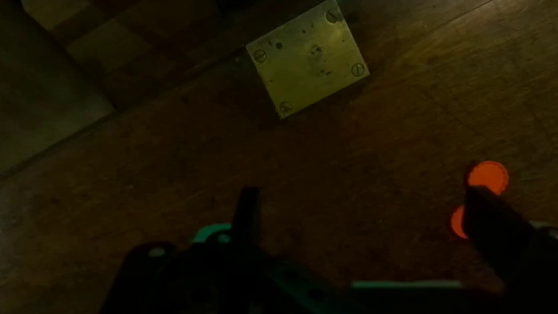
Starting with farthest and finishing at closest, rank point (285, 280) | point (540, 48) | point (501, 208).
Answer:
point (540, 48)
point (501, 208)
point (285, 280)

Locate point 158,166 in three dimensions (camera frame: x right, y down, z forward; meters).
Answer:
(-0.103, 0.008, 0.329)

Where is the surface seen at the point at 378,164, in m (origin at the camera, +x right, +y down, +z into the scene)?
(0.084, 0.007, 0.316)

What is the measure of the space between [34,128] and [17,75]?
0.091 metres

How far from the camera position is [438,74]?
0.974 ft

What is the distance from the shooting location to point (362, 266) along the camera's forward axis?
0.339 meters

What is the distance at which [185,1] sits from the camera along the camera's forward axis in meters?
1.037

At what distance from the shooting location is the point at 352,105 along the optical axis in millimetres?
306

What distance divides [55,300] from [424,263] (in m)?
0.342

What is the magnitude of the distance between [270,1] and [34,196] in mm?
830

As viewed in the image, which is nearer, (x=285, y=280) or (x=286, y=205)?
(x=285, y=280)

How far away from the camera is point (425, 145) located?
12.20 inches

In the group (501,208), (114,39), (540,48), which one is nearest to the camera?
(501,208)

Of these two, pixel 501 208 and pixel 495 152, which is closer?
pixel 501 208

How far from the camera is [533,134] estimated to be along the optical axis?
303mm

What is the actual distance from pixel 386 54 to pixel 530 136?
13.8 centimetres

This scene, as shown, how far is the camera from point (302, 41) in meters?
0.298

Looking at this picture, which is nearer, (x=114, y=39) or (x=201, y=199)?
(x=201, y=199)

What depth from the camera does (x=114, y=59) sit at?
1.102 meters

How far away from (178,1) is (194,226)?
87.4 centimetres

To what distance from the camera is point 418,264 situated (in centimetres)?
33.6

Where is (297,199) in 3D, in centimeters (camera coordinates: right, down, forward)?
(1.6, 3.7, 32.7)

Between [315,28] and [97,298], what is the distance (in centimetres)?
31.1
